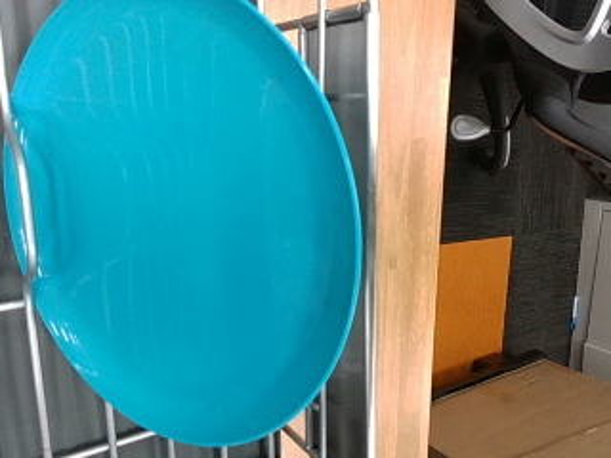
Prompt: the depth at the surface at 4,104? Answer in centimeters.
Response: About 23.9 cm

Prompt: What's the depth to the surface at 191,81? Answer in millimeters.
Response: About 209 mm

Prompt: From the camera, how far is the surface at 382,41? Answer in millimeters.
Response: About 399 mm

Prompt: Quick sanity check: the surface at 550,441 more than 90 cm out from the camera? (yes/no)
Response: Yes

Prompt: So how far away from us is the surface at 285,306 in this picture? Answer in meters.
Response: About 0.210 m

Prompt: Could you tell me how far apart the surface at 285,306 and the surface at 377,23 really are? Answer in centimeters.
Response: About 12.7 cm

